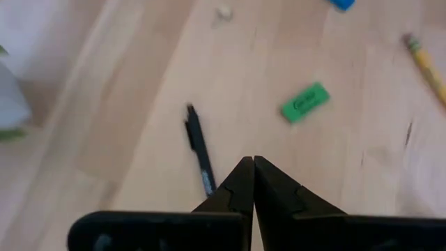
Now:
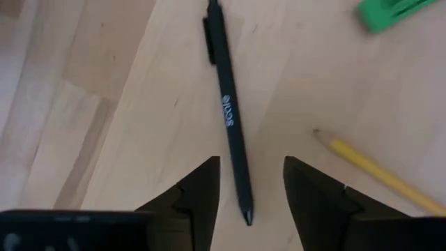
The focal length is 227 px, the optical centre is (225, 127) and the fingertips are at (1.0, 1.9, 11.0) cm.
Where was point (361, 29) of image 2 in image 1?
[285, 120]
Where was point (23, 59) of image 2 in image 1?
[42, 155]
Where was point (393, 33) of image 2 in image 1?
[304, 122]
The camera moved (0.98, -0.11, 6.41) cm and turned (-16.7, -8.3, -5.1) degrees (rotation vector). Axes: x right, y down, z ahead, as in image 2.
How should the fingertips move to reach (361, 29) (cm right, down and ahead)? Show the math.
In image 1: (285, 120)
Lens distortion: small
Corrected for the turn = (285, 120) rotated by (16.7, 8.3, 5.1) degrees = (330, 57)
Shift in x = 330 − 361 = -31 px
Pixels from centre = 330 − 225 = 105 px
Depth = (focal length × move right − pixels from centre × move ahead) ÷ shift = (227 × 0.98 − 105 × 6.41) ÷ (-31) = (222.46 − 673.05) ÷ (-31) = -450.59 ÷ (-31) = 14.5 cm
Right of the camera ≈ 8.8 cm
Down from the camera ≈ -6.4 cm
Offset = (right, down, depth) − fingertips = (8.8, -6.4, 14.5) − (1.0, 1.9, 11.0) = (7.8, -8.3, 3.5) cm
Between the fingers? no
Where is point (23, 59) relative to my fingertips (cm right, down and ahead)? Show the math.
In image 1: (42, 155)
Lens distortion: small
Corrected for the turn = (42, 155) rotated by (16.7, 8.3, 5.1) degrees = (90, 75)
Shift in x = 90 − 23 = 67 px
Pixels from centre = 90 − 225 = -135 px
Depth = (focal length × move right − pixels from centre × move ahead) ÷ shift = (227 × 0.98 − (-135) × 6.41) ÷ 67 = (222.46 − (-865.35)) ÷ 67 = 1087.81 ÷ 67 = 16.2 cm
Right of the camera ≈ -14.6 cm
Down from the camera ≈ -5.0 cm
Offset = (right, down, depth) − fingertips = (-14.6, -5.0, 16.2) − (1.0, 1.9, 11.0) = (-15.6, -6.9, 5.2) cm
Between the fingers? no
